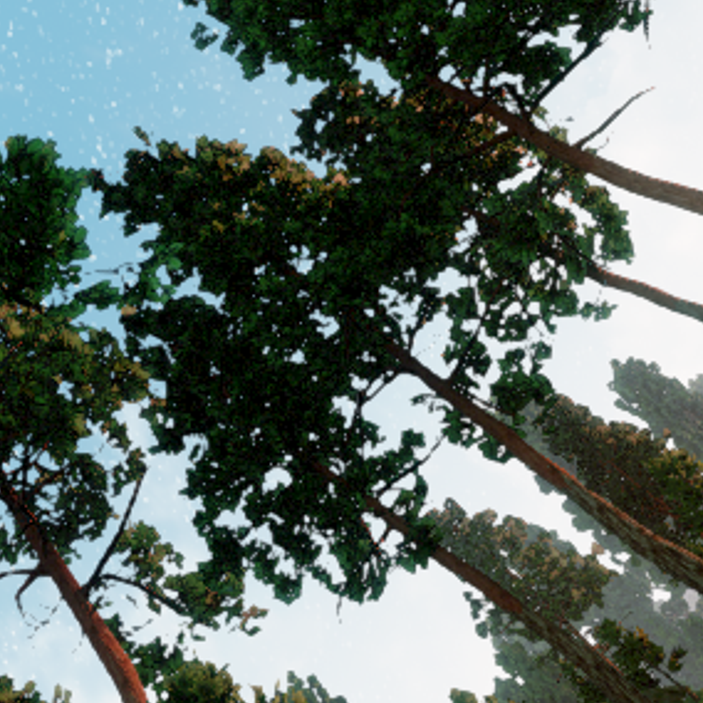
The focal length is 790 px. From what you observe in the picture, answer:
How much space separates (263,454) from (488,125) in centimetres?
2236

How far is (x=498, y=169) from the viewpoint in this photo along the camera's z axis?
3802cm

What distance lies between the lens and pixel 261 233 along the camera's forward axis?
2623 cm

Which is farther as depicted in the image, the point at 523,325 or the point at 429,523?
the point at 523,325

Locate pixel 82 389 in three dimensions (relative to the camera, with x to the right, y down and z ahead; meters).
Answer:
(-14.26, 1.98, 41.48)

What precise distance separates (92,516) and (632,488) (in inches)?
1675

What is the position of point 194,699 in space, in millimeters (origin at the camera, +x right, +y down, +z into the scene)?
(-5987, 13098, 30010)

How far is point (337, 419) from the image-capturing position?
2678 cm

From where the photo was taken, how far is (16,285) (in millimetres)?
11013

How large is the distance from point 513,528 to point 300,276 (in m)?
58.6

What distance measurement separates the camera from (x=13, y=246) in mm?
10824

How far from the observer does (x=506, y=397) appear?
95.6ft

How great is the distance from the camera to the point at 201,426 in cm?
2916

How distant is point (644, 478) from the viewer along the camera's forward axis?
206ft

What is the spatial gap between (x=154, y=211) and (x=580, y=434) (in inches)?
1815

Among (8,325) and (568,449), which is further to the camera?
(568,449)

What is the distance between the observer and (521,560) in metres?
77.0

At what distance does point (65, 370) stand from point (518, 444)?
2633 cm

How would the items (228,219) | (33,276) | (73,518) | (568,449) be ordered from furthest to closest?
(568,449), (73,518), (228,219), (33,276)

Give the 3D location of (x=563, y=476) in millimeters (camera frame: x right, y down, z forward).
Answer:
(6357, 3746, 24255)

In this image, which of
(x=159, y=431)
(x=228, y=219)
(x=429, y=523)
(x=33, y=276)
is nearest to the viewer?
(x=33, y=276)

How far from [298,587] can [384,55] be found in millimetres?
17308

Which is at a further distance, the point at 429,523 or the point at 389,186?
the point at 389,186
